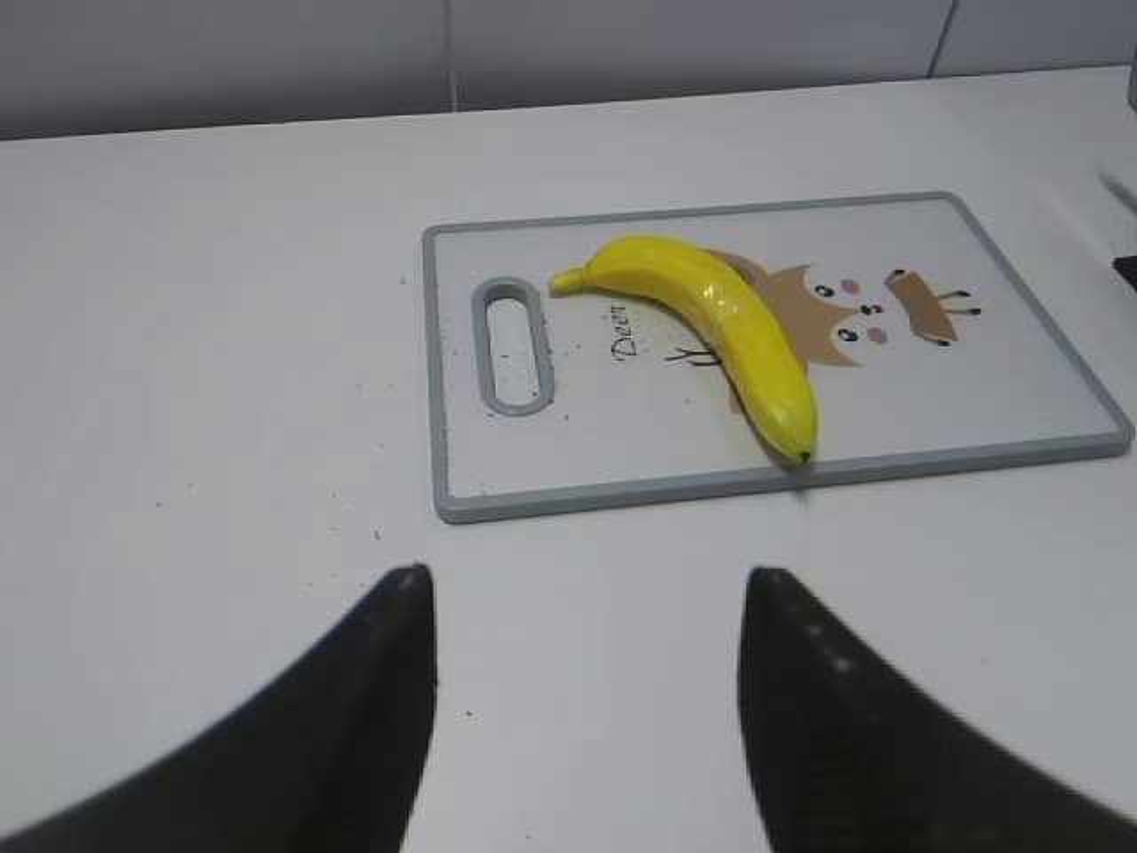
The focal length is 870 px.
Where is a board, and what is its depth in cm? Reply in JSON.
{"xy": [993, 382], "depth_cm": 48.4}
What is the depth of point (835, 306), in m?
0.522
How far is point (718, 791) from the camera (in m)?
0.340
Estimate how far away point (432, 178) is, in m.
0.606
